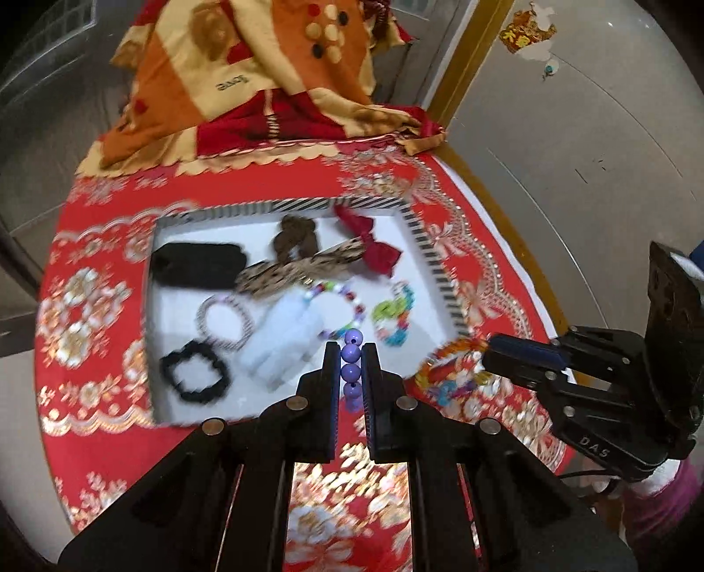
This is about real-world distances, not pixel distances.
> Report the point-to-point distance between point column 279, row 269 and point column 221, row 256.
6.6 centimetres.
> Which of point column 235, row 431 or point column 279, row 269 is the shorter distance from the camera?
Point column 235, row 431.
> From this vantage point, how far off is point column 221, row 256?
26.3 centimetres.
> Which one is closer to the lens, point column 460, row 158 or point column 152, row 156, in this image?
Point column 152, row 156.
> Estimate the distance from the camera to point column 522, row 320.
36.6 centimetres.
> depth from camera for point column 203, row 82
33.2 centimetres.
